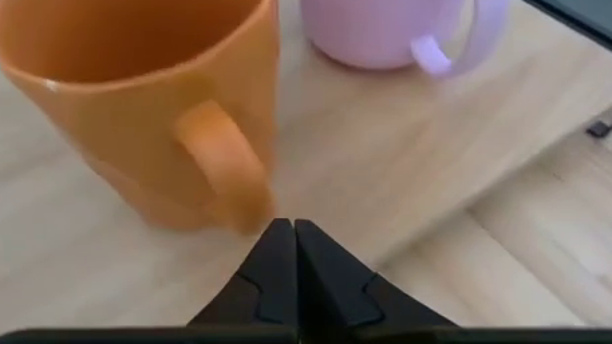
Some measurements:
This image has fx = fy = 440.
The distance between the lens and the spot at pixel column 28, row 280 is 17.8 centimetres.
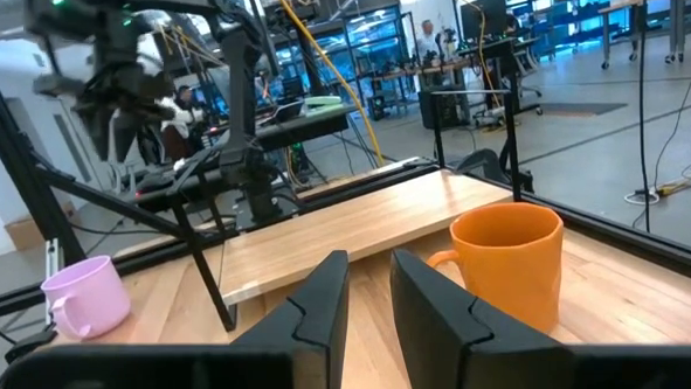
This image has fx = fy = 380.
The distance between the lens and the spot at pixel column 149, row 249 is 76.6 centimetres.
